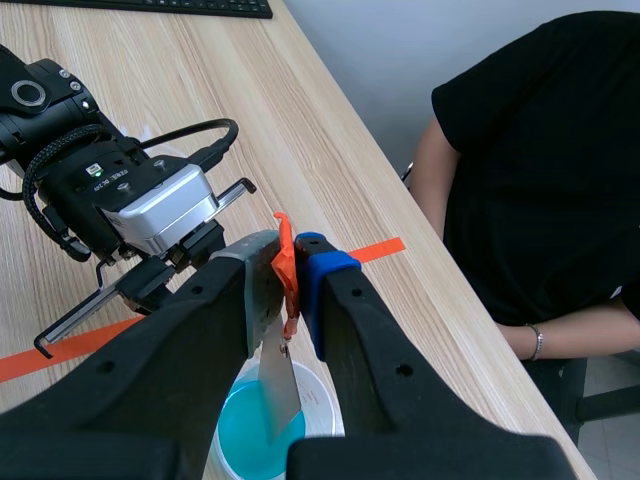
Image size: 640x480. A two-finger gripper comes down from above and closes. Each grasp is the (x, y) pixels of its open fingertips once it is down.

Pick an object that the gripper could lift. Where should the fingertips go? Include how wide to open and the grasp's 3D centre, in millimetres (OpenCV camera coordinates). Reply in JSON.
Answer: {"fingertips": [[68, 306], [97, 346]], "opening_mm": 34, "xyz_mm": [-156, 57, 248]}

